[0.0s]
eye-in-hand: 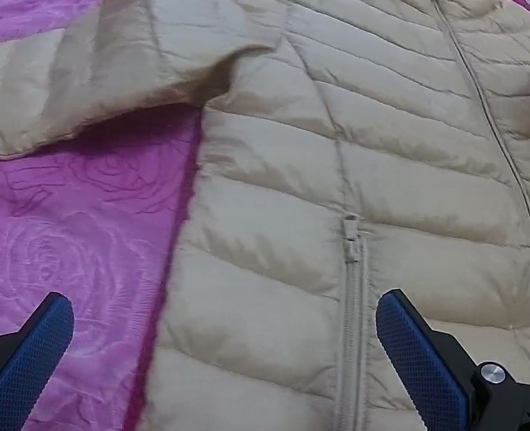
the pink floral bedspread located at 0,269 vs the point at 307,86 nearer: the pink floral bedspread located at 0,269
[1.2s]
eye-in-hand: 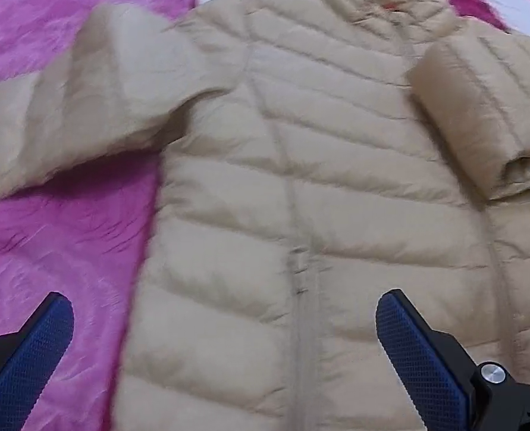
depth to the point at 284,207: 21.5 cm
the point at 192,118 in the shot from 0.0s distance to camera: 22.9 cm
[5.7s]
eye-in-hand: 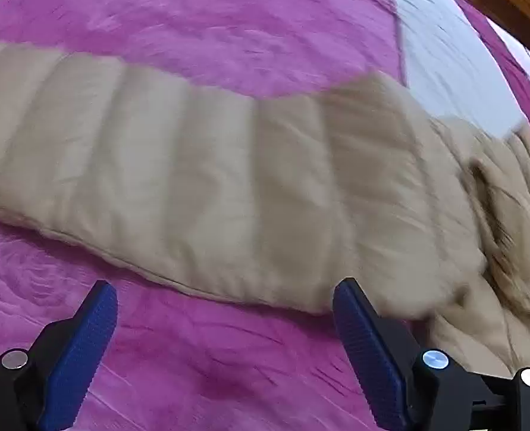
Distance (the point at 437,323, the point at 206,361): 13.2 cm
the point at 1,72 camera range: 16.7 cm
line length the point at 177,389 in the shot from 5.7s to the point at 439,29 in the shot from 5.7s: 72.9 cm
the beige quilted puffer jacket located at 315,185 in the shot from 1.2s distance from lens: 22.6 cm
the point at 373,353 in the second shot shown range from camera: 17.0 cm
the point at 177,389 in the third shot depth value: 13.7 cm
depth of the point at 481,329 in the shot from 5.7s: 19.1 cm
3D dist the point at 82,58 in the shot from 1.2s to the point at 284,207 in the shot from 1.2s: 18.8 cm
